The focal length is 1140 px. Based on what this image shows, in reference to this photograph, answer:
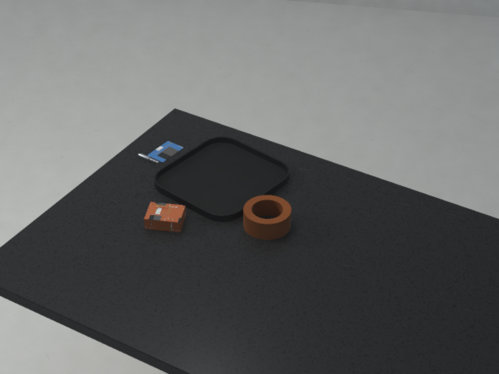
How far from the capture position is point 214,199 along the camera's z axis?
111.90 inches

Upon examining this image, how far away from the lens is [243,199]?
2.842 metres

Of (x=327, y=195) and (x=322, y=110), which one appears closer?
(x=327, y=195)

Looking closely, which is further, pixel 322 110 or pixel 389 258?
pixel 322 110

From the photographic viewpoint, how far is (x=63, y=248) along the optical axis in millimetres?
2690

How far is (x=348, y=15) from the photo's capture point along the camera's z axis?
5576 millimetres

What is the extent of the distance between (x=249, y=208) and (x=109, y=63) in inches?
102.72

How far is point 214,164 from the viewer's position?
296.3 cm

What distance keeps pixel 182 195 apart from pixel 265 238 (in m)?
0.268

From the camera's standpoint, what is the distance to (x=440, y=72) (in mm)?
5129

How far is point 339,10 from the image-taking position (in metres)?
5.615

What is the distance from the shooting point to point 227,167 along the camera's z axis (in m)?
2.951

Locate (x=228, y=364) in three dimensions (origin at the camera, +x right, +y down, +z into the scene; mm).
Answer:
(-45, 371, 2381)

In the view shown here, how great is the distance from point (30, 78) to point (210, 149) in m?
2.273

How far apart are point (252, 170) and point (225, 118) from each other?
1898mm

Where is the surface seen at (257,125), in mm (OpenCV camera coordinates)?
(34, -256, 4773)

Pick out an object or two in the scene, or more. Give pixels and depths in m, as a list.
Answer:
- card [165, 151]: 3.015 m

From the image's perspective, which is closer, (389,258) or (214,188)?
(389,258)
